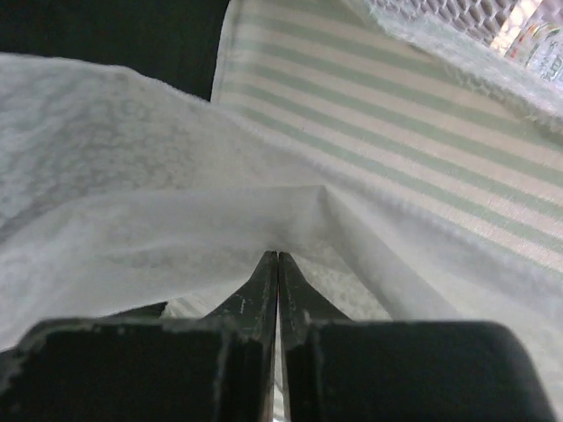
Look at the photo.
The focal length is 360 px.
[request] Range to the spot at pixel 213,335? I need it in centimeters. Return JSON.
[reply] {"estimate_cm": 3.4}
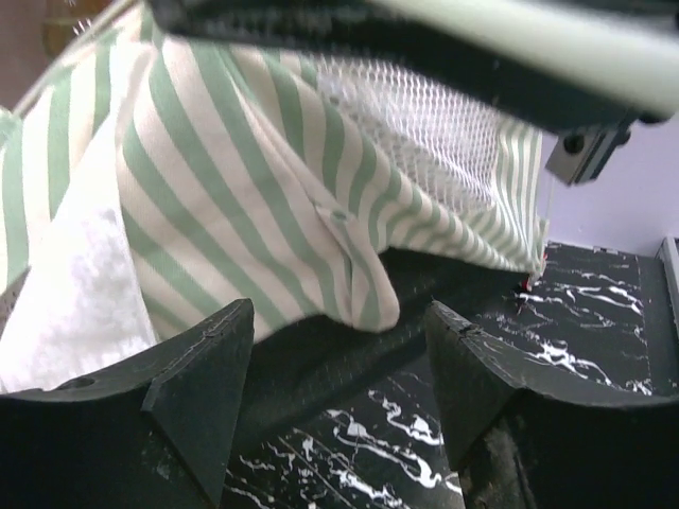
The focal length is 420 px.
[request] Range to the spot at pixel 623,242? I need it in centimeters. Return JSON.
[reply] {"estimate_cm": 66.9}
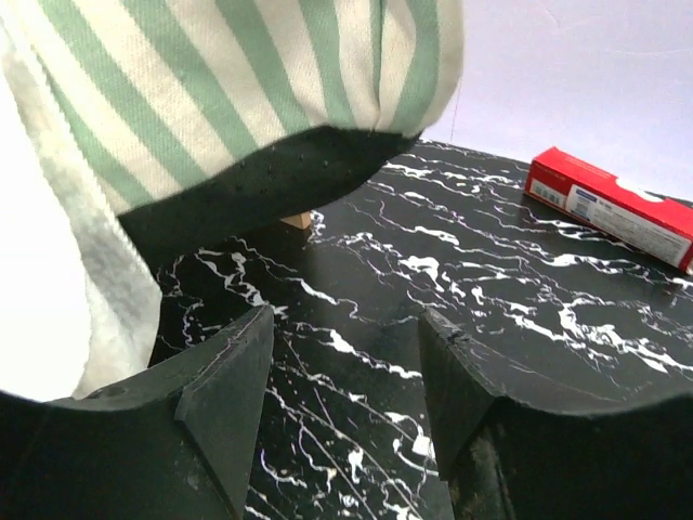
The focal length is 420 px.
[request] Range to the spot at pixel 479,234? I need it in centimeters. Return JSON.
[reply] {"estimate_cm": 45.8}
